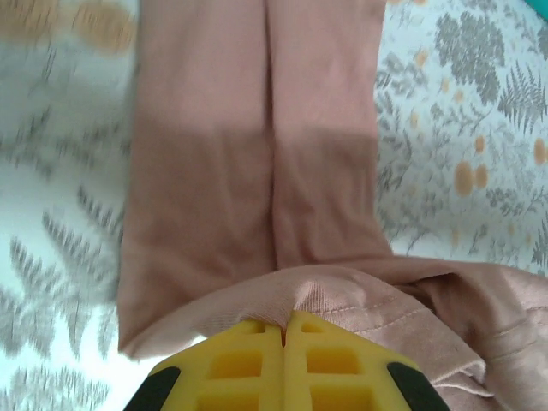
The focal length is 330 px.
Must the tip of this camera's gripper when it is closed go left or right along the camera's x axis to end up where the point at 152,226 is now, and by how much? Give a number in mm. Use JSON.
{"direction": "left", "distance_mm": 71}

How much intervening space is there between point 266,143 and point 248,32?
0.072 metres

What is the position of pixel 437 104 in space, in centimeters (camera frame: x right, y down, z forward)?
(16.7, -10.6, 34.4)

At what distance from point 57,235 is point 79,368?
70 millimetres

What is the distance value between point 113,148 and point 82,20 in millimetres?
66

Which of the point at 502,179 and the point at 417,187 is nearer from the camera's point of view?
the point at 417,187

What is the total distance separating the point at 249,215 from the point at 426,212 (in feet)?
0.681

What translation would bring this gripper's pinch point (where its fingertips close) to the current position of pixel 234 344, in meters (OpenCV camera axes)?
(-0.011, -0.004, -0.022)

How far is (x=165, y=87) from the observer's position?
18.7 cm

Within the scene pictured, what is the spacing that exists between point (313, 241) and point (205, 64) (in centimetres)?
13.2

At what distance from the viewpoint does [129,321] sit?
179mm

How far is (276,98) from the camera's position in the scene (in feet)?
0.734

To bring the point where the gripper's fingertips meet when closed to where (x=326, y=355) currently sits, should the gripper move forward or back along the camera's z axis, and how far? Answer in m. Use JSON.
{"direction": "back", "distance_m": 0.023}

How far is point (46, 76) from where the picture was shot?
16.2 cm

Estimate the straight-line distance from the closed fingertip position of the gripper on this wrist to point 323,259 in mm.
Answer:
140

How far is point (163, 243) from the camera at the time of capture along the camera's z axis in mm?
188

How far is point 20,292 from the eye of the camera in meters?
0.157

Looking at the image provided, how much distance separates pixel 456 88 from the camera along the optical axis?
0.363 metres

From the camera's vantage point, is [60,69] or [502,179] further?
[502,179]

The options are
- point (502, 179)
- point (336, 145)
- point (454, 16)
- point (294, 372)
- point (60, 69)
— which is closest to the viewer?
point (294, 372)

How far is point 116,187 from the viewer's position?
0.180 m

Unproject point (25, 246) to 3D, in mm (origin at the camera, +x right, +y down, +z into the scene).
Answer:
(-121, 19, 158)

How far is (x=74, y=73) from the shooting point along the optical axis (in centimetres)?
16.8

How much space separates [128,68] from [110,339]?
14.9 cm

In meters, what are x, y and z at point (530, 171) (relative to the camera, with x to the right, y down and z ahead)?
(0.363, -0.049, 0.472)

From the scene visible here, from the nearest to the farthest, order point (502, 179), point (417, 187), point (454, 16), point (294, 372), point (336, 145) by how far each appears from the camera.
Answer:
point (294, 372) < point (336, 145) < point (417, 187) < point (454, 16) < point (502, 179)

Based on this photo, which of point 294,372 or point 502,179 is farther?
point 502,179
